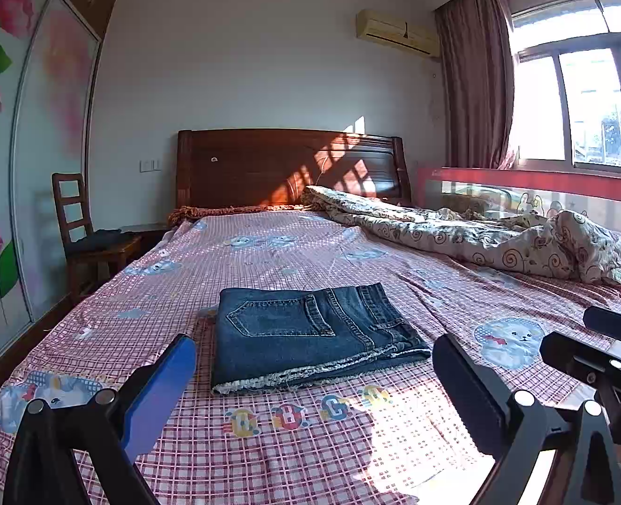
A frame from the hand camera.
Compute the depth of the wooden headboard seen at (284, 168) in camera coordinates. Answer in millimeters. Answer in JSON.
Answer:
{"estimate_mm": 2019}
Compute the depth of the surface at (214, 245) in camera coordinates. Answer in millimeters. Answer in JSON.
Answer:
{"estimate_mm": 1038}
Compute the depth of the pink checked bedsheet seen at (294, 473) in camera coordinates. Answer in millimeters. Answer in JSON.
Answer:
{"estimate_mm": 185}
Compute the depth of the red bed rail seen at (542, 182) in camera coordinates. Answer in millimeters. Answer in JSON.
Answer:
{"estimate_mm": 1088}
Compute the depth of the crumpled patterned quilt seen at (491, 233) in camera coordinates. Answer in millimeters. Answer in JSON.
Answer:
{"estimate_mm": 799}
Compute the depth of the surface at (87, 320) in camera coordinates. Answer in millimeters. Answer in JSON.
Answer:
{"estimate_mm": 395}
